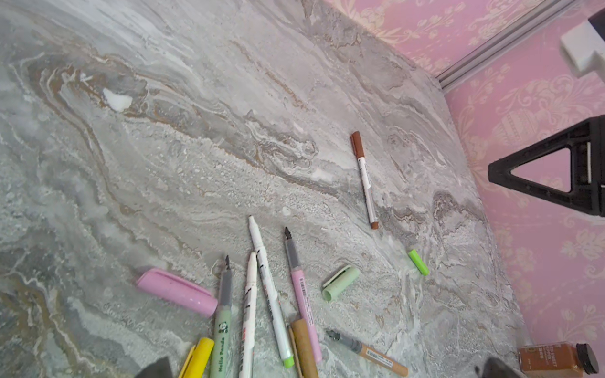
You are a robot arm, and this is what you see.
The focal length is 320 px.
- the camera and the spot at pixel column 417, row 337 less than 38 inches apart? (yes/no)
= yes
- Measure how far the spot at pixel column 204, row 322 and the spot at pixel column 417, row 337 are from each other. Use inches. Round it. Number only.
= 11
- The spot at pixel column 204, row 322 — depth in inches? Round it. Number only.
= 10
